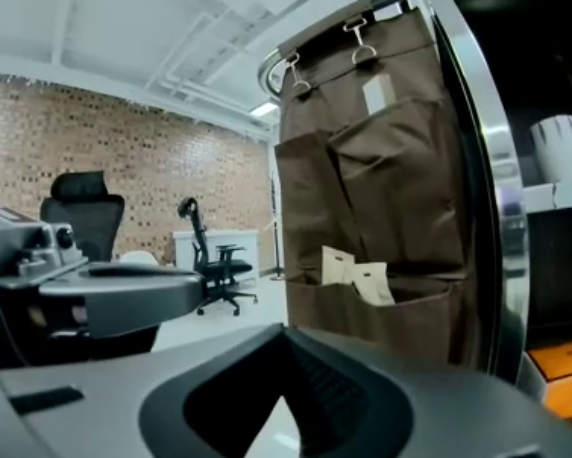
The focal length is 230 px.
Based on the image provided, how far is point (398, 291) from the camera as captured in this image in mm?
252

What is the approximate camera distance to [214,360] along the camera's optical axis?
0.237 ft

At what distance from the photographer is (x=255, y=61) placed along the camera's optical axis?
2.183 meters

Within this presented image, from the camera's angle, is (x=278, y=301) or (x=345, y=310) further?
(x=278, y=301)

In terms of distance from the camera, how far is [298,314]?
0.335 m

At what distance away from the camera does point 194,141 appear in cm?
289.2

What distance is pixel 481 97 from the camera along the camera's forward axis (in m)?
0.149

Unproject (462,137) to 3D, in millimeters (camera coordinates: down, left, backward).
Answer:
(-93, -186, -195)

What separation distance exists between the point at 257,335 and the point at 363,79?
11.92 inches

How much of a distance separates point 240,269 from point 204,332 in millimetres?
734

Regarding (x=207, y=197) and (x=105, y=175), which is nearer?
(x=105, y=175)

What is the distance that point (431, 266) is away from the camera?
22.1 cm

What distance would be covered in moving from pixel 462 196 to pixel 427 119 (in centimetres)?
8.4

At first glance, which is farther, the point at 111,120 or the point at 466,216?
the point at 111,120

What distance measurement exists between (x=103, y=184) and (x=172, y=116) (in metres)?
2.077

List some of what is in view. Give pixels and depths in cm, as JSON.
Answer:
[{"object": "packets", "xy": [345, 269], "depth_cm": 29.1}]

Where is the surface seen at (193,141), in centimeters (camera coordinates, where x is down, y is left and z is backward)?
(-117.9, 127.4, -287.3)

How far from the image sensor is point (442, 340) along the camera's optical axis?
0.208 m
